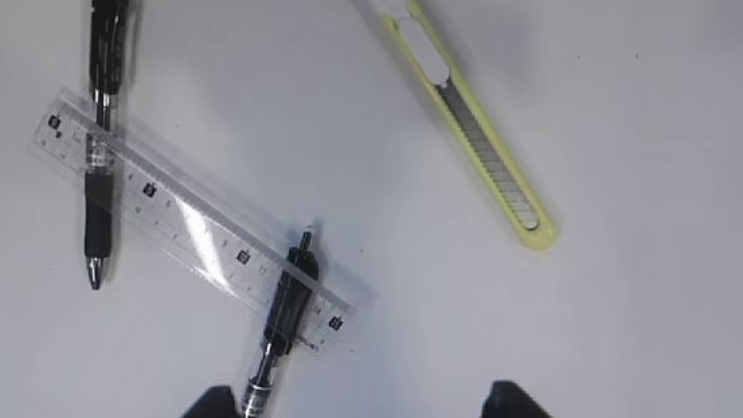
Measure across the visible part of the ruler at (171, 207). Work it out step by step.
Real size ≈ 15.9 cm
Edge pixels: (44, 118), (344, 329)
Apparent size = √((344 − 44)² + (329 − 118)²) = 367 px
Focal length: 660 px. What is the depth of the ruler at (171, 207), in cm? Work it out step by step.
Depth = focal length × real size / apparent size = 660 × 15.9 / 367 = 28.6 cm
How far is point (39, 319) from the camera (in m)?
0.32
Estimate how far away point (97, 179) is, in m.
0.29
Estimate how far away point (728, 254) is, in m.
0.27
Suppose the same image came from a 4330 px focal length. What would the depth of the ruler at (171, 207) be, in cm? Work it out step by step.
Depth = focal length × real size / apparent size = 4330 × 15.9 / 367 = 187.6 cm
